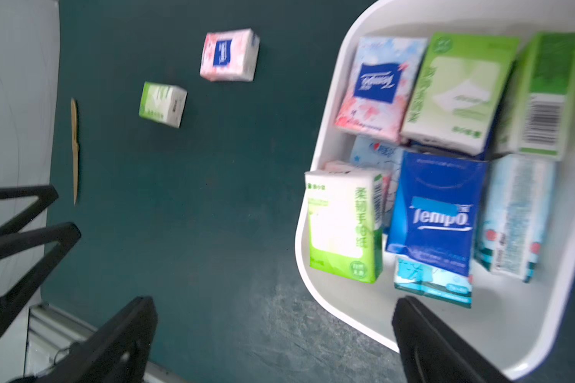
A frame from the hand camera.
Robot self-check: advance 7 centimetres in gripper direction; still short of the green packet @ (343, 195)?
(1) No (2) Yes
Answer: (2) Yes
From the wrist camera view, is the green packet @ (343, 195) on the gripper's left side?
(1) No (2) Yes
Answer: (1) No
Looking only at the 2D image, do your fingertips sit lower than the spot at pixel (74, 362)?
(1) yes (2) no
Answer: (2) no
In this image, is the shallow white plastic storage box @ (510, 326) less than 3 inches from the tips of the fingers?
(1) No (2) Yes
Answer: (1) No
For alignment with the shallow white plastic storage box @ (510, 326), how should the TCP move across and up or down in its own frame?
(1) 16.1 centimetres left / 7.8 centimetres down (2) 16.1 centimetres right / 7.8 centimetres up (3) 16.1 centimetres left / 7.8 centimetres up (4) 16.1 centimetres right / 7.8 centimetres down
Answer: (4) 16.1 centimetres right / 7.8 centimetres down
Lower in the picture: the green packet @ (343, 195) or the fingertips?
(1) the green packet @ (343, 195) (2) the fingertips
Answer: (2) the fingertips
